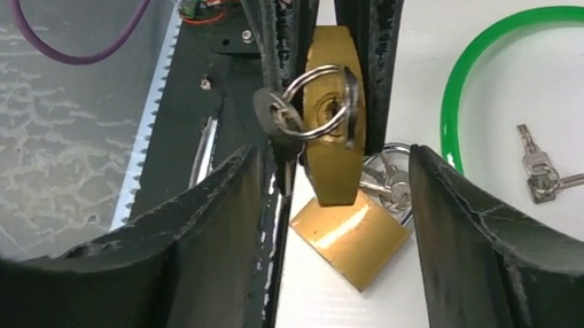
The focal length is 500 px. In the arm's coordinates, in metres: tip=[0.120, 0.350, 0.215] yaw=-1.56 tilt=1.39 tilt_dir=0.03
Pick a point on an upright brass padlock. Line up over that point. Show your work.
Upright brass padlock: at (333, 168)
Where the gripper would land: (335, 154)
Offset right in the image ~ 0.006 m
Offset up in the image ~ -0.022 m
Image right, in the arm's axes = (cos(yaw), sin(yaw)) = (cos(-1.56), sin(-1.56)) = (0.011, -1.000)
Image up, in the arm's axes = (-sin(yaw), cos(yaw)) = (1.000, 0.011)
Move = offset right * image right + offset up * image up = 0.006 * (0.011, -1.000) + (-0.022) * (1.000, 0.011) = (-0.022, -0.006) m
Target = tip + move = (0.120, 0.350) + (-0.022, -0.006) = (0.098, 0.344) m
Distance to move = sqrt((-0.022)**2 + (-0.006)**2) = 0.023 m
Lined up already (within 0.02 m)? 0.023 >= 0.02, so no
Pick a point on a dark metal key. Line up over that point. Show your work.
Dark metal key: at (267, 115)
Where the gripper would land: (335, 154)
Offset right in the image ~ -0.007 m
Offset up in the image ~ -0.012 m (measured parallel to the ground, though from here the point appears above the landing spot)
Image right, in the arm's axes = (cos(yaw), sin(yaw)) = (cos(-1.56), sin(-1.56)) = (0.011, -1.000)
Image up, in the arm's axes = (-sin(yaw), cos(yaw)) = (1.000, 0.011)
Move = offset right * image right + offset up * image up = -0.007 * (0.011, -1.000) + (-0.012) * (1.000, 0.011) = (-0.012, 0.007) m
Target = tip + move = (0.120, 0.350) + (-0.012, 0.007) = (0.108, 0.357) m
Distance to move = sqrt((-0.012)**2 + 0.007**2) = 0.014 m
Lined up already (within 0.02 m)? 0.014 < 0.02, so yes
